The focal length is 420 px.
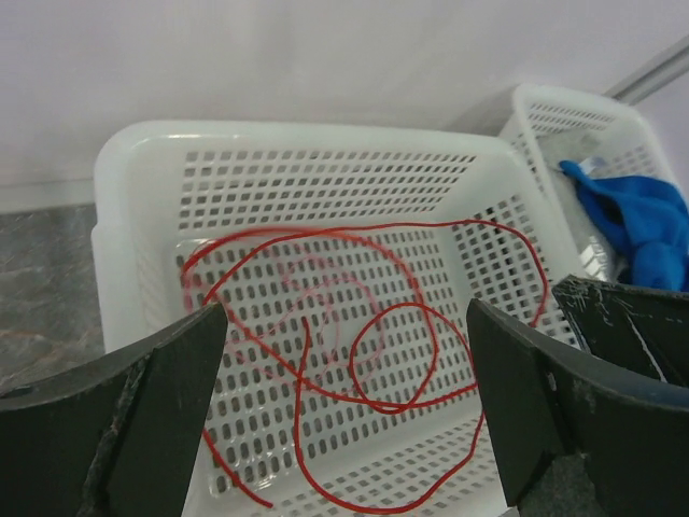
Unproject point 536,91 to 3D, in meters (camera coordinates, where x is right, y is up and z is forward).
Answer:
(0.197, 0.179, 0.442)

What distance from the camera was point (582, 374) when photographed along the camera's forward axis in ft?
0.27

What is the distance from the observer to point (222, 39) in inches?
9.59

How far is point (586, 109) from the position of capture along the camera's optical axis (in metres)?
0.50

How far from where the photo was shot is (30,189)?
28.8 cm

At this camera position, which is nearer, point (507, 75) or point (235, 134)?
point (235, 134)

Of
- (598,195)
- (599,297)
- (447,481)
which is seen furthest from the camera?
(598,195)

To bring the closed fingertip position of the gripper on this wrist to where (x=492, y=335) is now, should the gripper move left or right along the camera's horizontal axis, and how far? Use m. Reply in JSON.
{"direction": "right", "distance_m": 0.043}

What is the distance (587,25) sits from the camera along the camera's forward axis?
1.219 feet

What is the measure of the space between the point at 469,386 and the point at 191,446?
0.33 metres

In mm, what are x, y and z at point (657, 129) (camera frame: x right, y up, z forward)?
(394, 167, 535)

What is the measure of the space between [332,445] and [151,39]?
0.29 meters

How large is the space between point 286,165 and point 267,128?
0.114 ft

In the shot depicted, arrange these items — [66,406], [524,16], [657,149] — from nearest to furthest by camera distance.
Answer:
1. [66,406]
2. [524,16]
3. [657,149]

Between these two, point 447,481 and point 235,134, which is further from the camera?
point 447,481

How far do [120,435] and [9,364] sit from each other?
9.32 inches

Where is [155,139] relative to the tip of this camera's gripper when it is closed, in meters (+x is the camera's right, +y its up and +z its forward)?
(-0.106, 0.085, 0.082)

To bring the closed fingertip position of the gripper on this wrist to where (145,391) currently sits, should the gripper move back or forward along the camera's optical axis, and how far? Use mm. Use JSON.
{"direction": "back", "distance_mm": 58}

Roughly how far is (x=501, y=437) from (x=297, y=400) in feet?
0.73

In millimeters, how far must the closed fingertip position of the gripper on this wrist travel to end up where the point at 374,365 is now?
220

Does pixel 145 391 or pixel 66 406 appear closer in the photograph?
pixel 66 406

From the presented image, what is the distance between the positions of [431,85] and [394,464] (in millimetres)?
317

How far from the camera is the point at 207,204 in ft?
0.97

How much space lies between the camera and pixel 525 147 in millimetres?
403

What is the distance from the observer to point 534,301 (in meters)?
0.38

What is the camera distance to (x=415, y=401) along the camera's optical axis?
361 millimetres

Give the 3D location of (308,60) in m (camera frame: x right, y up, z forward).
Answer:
(-0.029, 0.137, 0.288)
